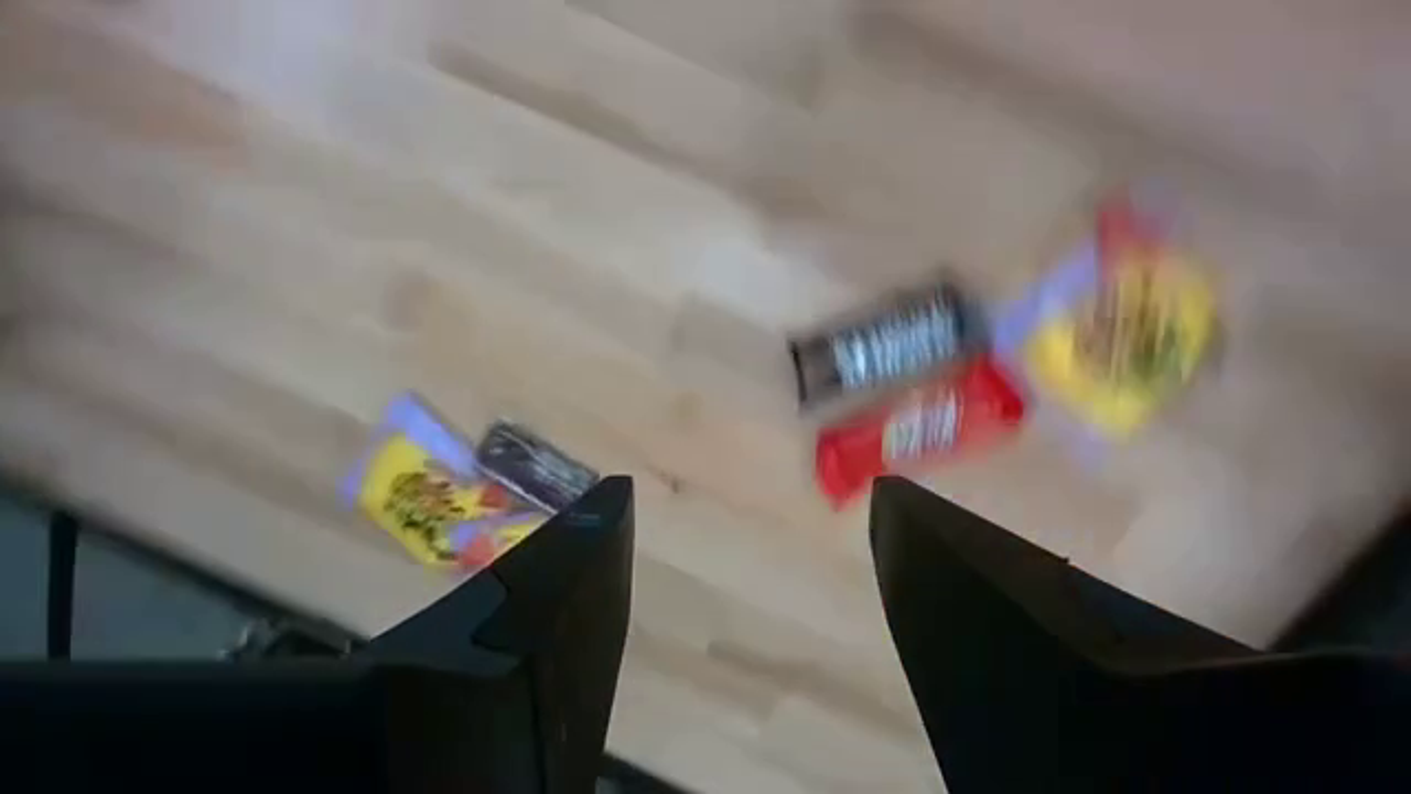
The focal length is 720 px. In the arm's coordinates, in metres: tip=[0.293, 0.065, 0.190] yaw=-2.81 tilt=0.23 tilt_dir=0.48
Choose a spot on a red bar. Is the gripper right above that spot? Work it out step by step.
Red bar: pixel (920, 431)
Where the gripper would land: (840, 255)
Error right in the picture ≈ 0.038 m
Error up in the picture ≈ -0.070 m
Picture right, in the arm's axes = (cos(yaw), sin(yaw)) = (cos(-2.81), sin(-2.81)) = (-0.946, -0.326)
Picture up, in the arm's axes = (-sin(yaw), cos(yaw)) = (0.326, -0.946)
Move = error right · picture right + error up · picture up = 0.038 · (-0.946, -0.326) + (-0.070) · (0.326, -0.946) = (-0.059, 0.054) m
Target = tip + move = (0.293, 0.065) + (-0.059, 0.054) = (0.234, 0.119) m
Distance to move = √((-0.059)² + 0.054²) = 0.080 m
Lined up (within 0.02 m)? 0.080 ≥ 0.02, so no
